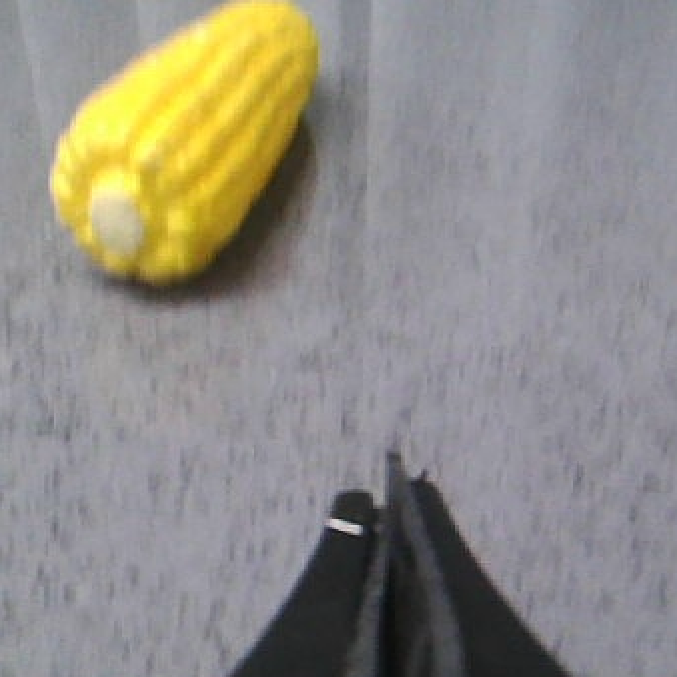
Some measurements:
You're trying to reach the corn. Move left or right? Tell me briefly. -> Left, no doubt.
Which vertical adjustment, up or down in the camera picture, aims the jaws straight at the corn? Tell me briefly. -> In the picture, up.
how far do I still have to push forward to be even with the corn
Tell me briefly. -> The corn: 0.151 metres.
